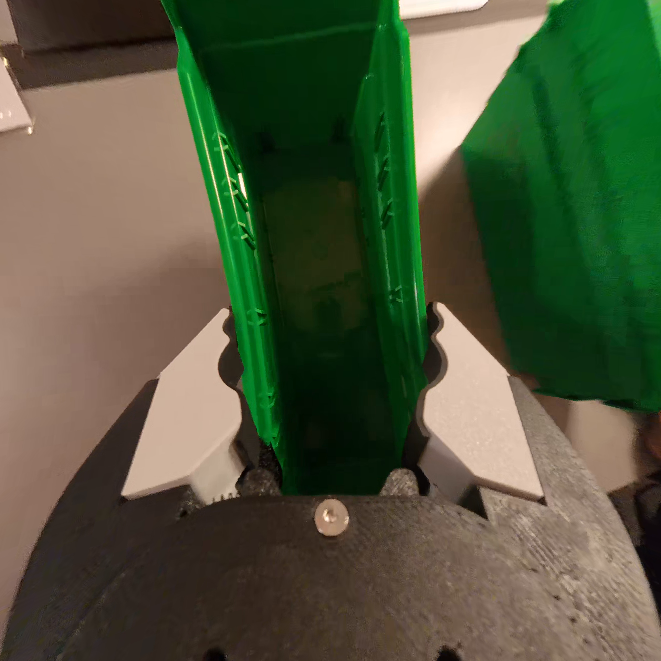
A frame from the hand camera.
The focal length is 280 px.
The camera sees the spot at pixel (x=323, y=590) at a depth of 4.2 cm.
The camera sees the spot at pixel (x=422, y=545) at a depth of 4.7 cm.
From the viewpoint of this photo, the spot at pixel (x=2, y=32) is 25.8 cm away.
The spot at pixel (x=2, y=32) and the spot at pixel (x=323, y=590) sit about 48.9 cm from each other.
The spot at pixel (x=248, y=527) lies at roughly 4.9 cm from the camera.
